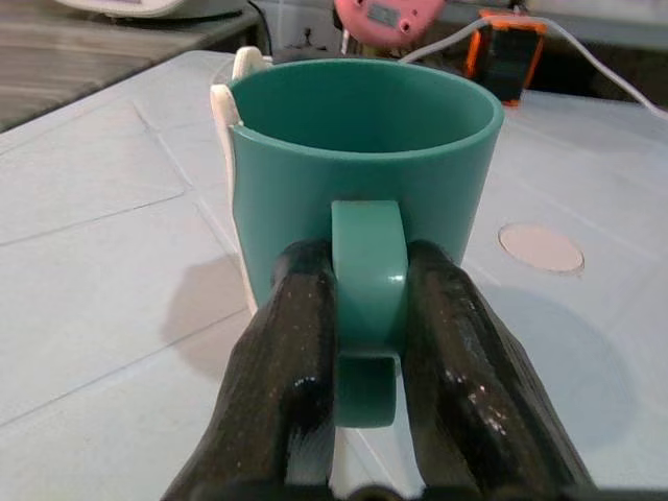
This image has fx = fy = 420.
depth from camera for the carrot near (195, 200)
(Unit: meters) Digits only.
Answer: No carrot in view.
Find a teal mug. Give the pixel, then the depth in meters.
Answer: (359, 158), 0.086 meters
Where along the depth axis is the point at (487, 241), counting from the camera, in meters? Digits only.
Answer: 0.251
